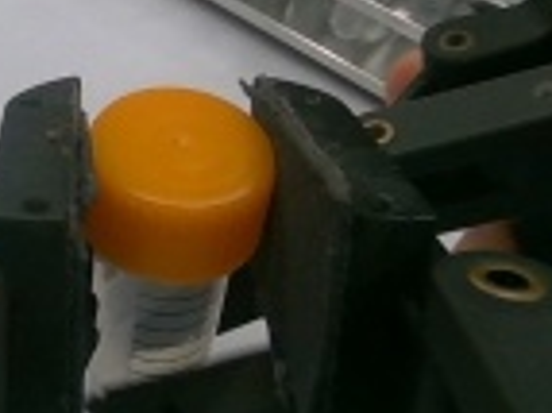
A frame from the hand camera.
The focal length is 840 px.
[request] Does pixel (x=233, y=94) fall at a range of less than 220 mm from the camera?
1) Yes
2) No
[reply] 2) No
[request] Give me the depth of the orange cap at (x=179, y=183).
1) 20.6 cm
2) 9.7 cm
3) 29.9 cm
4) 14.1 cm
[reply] 2) 9.7 cm
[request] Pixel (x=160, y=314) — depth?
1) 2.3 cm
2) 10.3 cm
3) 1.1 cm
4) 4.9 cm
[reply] 2) 10.3 cm
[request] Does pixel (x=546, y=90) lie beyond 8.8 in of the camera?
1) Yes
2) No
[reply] 2) No
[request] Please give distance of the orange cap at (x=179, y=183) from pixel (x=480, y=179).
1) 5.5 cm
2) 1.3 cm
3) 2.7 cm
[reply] 1) 5.5 cm
